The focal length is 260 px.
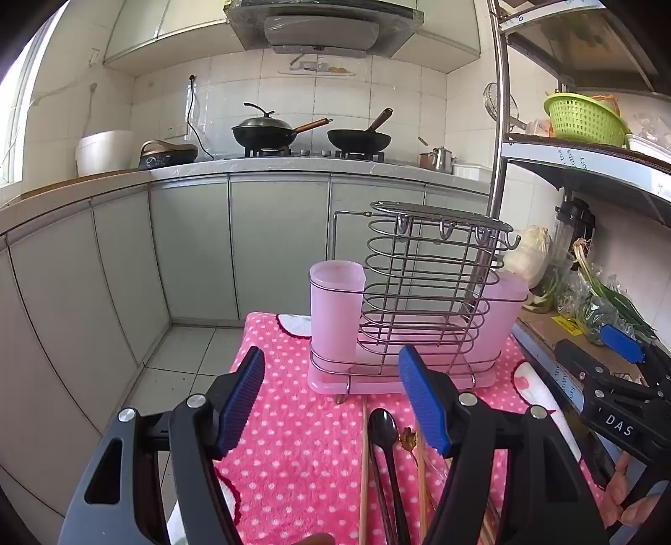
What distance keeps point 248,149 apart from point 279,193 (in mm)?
354

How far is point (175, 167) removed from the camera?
2.672ft

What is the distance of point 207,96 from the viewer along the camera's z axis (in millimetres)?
1117

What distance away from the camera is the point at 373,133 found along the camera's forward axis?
38.89 inches

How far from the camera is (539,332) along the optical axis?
1.342 feet

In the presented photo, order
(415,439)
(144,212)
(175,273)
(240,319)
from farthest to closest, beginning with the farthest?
(240,319) → (175,273) → (144,212) → (415,439)

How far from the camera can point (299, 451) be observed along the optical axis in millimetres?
239

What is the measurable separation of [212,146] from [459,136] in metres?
1.466

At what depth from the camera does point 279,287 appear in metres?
1.108

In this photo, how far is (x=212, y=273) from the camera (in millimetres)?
1042

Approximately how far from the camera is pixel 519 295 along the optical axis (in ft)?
0.843

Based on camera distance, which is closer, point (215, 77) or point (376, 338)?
point (376, 338)

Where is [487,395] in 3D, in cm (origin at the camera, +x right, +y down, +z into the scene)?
(22.8, 16.5, 31.1)

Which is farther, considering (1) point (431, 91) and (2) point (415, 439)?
(1) point (431, 91)

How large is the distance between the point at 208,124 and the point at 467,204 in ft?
4.880

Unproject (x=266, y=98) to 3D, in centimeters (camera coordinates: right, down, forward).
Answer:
(-39.3, -108.4, 118.7)

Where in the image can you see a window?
[16, 125]

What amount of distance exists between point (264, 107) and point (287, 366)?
4.823 ft
